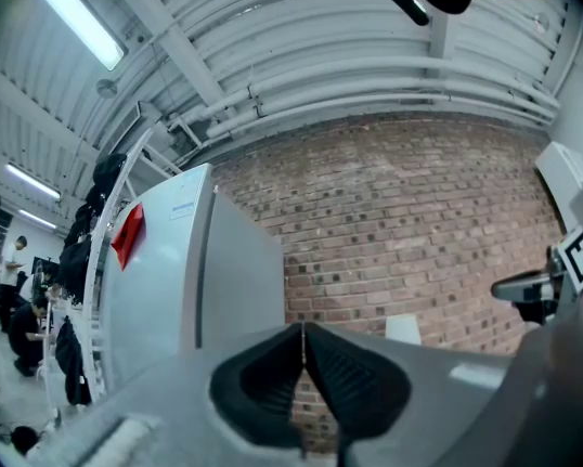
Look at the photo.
Report the depth value at pixel (273, 207). Use m. Tell me briefly. Answer: The z-distance from the camera to pixel (273, 207) is 1.005 meters.
Judge whether pixel (180, 236) lies more than 0.2 meters away from the camera. (Y/N) Answer: Y
How far are pixel (302, 159) and pixel (273, 207) from each other, in m? Tell me briefly. Answer: distance from pixel (302, 159) to pixel (273, 207) is roughly 0.402 meters
Could you figure out which of pixel (272, 251) and pixel (225, 139) is farther away? Tell me briefly. Answer: From the camera's viewpoint, the farther of pixel (272, 251) and pixel (225, 139) is pixel (225, 139).
What depth does the camera see pixel (376, 117) at, in m? Tell me briefly. Answer: The distance between the lens and pixel (376, 117) is 1.048 meters.
From where this photo was taken, how far away is pixel (407, 309), in m? Tell me briefly. Answer: Pixel (407, 309) appears at a camera distance of 0.591 meters.
Quick one: depth of pixel (302, 159), in m? Tell me briefly. Answer: Seen from the camera, pixel (302, 159) lies at a depth of 1.080 meters.
